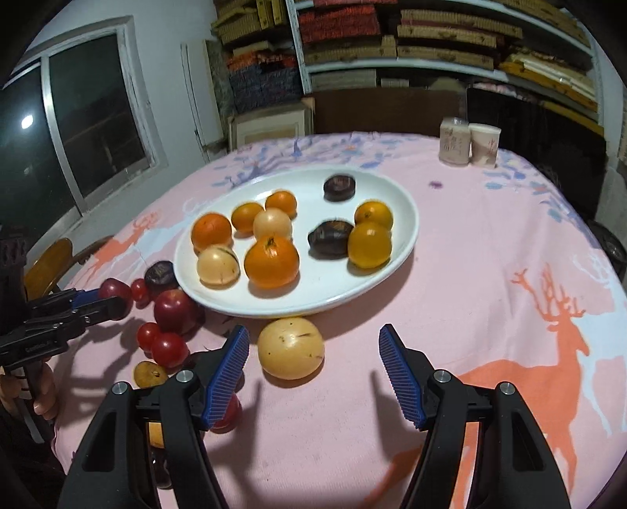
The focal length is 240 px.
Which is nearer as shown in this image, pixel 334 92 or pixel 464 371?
pixel 464 371

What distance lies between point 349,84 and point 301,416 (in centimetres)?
150.2

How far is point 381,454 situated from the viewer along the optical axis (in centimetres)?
9.9

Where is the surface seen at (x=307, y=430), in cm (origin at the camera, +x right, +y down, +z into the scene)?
(-0.4, 9.7, 11.9)

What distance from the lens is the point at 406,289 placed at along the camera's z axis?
7.49 inches

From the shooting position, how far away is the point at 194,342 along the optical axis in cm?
17.8

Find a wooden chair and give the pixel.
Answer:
(51, 266)

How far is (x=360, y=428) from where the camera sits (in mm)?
115

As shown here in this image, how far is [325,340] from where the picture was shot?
0.168m

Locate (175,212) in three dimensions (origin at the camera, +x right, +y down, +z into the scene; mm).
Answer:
(-250, -98, 374)

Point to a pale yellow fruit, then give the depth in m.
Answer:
(290, 347), 0.134 m

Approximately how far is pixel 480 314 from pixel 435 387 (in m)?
0.119

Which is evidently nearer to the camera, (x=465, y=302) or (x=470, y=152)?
(x=465, y=302)

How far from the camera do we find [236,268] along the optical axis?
0.213m

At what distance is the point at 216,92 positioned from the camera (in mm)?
1265

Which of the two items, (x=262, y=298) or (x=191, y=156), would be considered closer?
(x=262, y=298)

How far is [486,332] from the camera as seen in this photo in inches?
5.43

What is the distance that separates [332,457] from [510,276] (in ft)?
0.676

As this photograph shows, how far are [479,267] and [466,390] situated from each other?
16.7 centimetres
